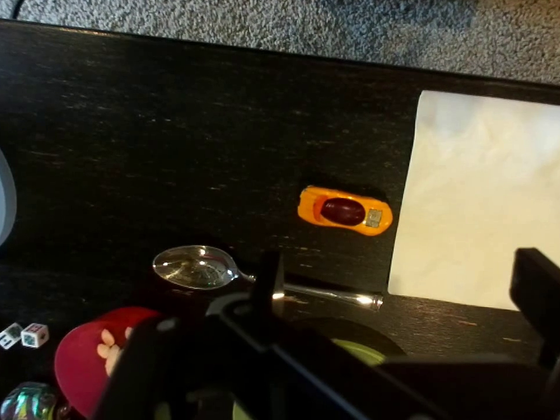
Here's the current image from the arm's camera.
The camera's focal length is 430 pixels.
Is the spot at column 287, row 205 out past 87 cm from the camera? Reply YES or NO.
NO
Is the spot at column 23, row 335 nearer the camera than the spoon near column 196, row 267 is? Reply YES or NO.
NO
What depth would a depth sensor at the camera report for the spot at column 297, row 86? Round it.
32 cm
